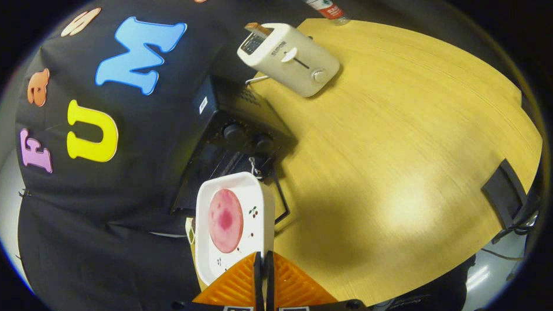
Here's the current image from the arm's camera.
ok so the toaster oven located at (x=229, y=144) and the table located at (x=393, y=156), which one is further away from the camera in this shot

The toaster oven

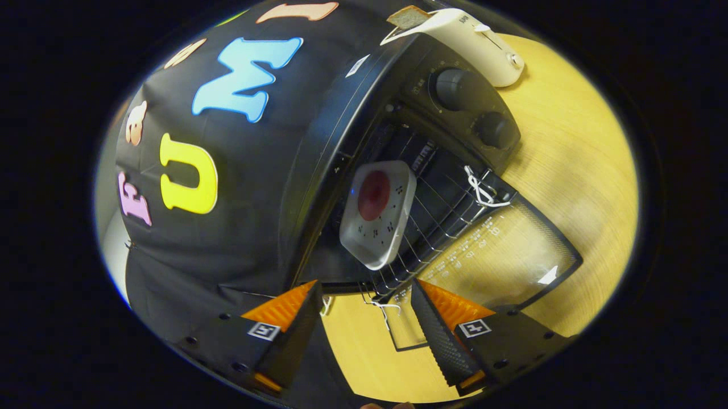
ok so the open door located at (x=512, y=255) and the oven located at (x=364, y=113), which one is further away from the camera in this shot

The open door

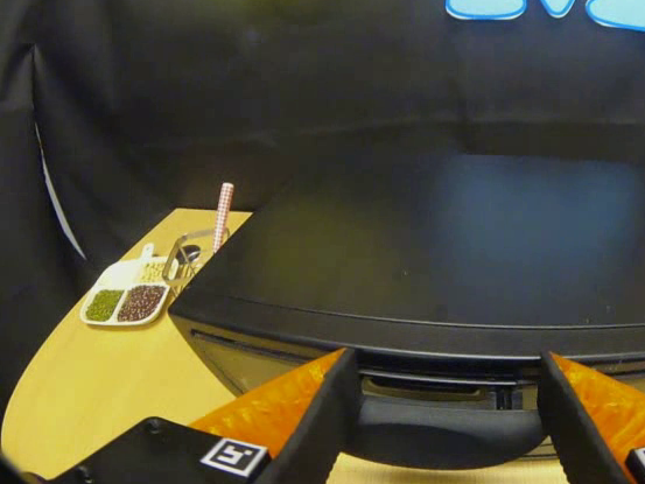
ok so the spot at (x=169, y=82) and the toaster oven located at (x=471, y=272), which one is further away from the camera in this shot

The spot at (x=169, y=82)

